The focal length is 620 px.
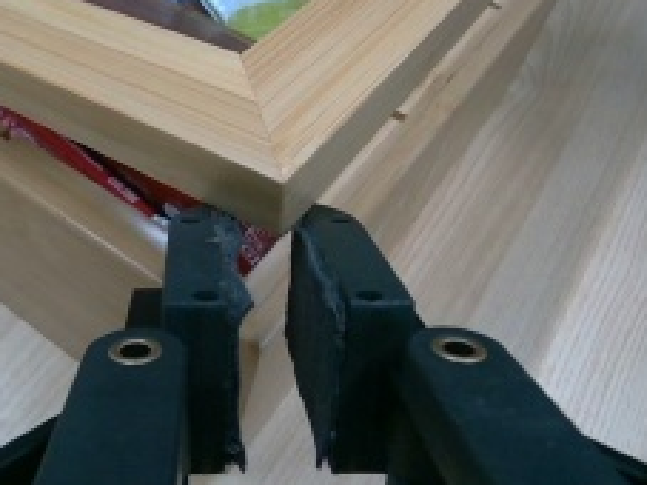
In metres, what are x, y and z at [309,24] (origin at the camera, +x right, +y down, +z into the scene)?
(-0.003, -0.043, 0.125)

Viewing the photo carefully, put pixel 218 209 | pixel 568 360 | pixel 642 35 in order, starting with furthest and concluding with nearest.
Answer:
pixel 642 35, pixel 568 360, pixel 218 209

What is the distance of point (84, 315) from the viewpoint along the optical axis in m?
0.155

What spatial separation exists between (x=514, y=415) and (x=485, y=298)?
171 millimetres

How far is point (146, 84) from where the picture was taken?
0.099m

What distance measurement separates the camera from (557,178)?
0.929 feet

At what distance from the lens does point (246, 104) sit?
0.101 meters

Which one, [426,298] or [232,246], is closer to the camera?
[232,246]

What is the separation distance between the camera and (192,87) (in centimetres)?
10.1

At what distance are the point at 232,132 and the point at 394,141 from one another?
71 mm

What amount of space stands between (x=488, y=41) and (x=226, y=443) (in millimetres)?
161

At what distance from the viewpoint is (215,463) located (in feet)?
0.267

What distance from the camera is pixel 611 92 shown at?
332mm

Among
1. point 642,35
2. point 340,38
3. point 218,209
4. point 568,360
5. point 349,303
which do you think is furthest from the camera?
point 642,35

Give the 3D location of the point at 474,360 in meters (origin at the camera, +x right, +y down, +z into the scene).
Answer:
(0.017, 0.014, 0.076)

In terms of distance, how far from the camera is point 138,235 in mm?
117

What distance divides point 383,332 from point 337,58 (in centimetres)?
5.8

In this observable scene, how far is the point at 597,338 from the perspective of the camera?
0.233m

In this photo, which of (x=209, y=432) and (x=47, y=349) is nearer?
(x=209, y=432)

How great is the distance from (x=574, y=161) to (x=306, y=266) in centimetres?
23.0

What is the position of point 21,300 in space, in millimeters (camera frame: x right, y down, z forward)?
(-92, 18, 176)

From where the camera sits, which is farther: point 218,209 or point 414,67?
point 414,67

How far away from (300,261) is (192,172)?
2.2 centimetres
